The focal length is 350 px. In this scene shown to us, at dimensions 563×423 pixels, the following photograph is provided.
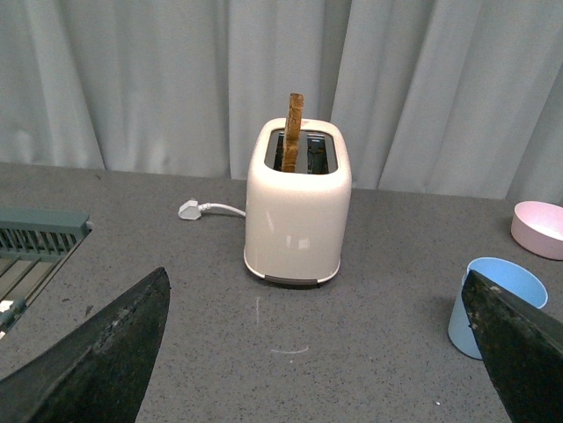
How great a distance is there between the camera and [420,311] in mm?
459

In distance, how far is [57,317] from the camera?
424 millimetres

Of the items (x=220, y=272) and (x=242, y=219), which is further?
(x=242, y=219)

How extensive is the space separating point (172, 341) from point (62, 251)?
1.091 ft

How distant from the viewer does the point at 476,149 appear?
66.0 centimetres

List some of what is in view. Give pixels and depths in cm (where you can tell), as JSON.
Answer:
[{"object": "grey-green rack", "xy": [34, 233], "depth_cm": 59.2}, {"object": "blue cups", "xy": [464, 329]}]

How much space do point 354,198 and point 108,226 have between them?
0.452 meters

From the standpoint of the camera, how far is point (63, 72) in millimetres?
629

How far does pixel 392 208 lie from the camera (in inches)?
26.59

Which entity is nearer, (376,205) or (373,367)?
(373,367)

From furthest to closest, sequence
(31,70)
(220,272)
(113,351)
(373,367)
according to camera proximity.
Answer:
(31,70), (220,272), (373,367), (113,351)

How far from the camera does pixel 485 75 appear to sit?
585 mm

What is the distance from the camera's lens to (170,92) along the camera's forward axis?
2.130 ft

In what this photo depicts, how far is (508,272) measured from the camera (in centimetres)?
40.4

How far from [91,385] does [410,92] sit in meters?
0.633

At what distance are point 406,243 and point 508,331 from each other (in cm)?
52.5

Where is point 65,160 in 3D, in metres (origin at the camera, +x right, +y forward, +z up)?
(-0.460, 0.743, 0.119)

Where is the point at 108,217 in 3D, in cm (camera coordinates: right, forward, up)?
(-30.0, 60.7, -0.1)
